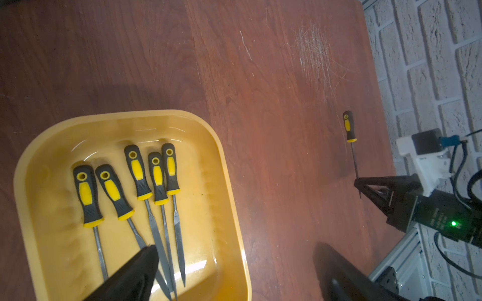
<question>how far do I still have to push forward to be even with the small screwdriver at (x=84, y=178)
Answer in centimetres. Answer in JSON.</question>
<answer>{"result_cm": 8.9}</answer>
<question>Camera view: the small screwdriver at (x=84, y=178) left or right of the gripper? Answer in JSON.</question>
<answer>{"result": "left"}</answer>
